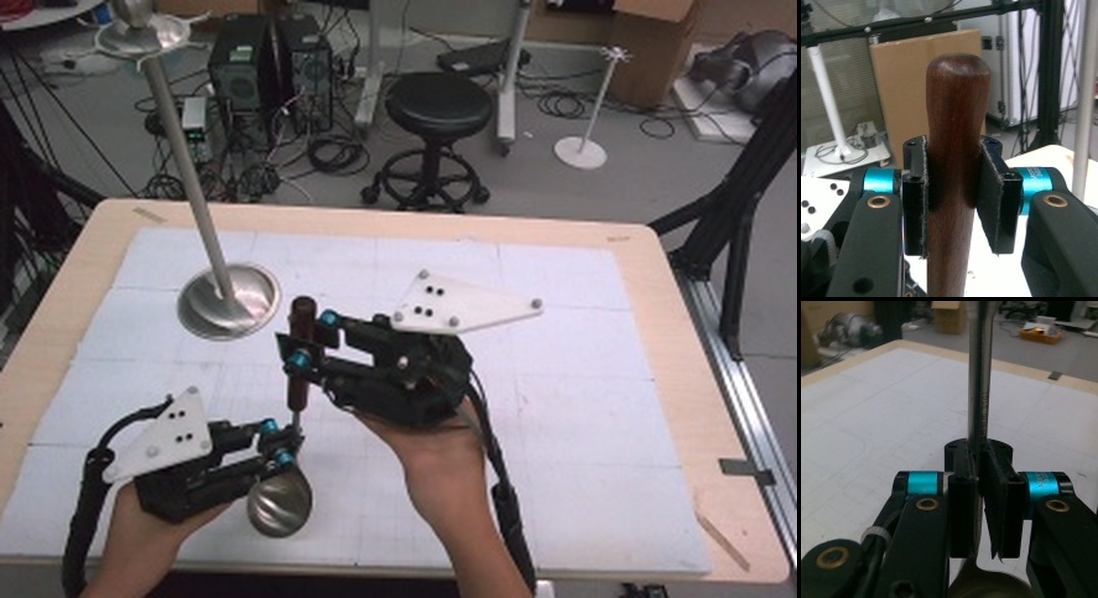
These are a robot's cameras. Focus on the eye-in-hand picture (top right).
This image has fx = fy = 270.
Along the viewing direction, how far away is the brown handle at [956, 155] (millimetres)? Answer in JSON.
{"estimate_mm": 91}
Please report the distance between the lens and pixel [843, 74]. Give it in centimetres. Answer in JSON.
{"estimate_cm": 231.9}
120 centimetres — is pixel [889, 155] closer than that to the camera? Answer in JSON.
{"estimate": false}
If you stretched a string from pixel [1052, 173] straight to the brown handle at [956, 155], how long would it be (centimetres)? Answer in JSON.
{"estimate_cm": 3.1}
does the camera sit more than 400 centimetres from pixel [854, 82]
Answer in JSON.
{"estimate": false}
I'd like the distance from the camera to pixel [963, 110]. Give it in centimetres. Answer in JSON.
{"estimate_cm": 8.5}
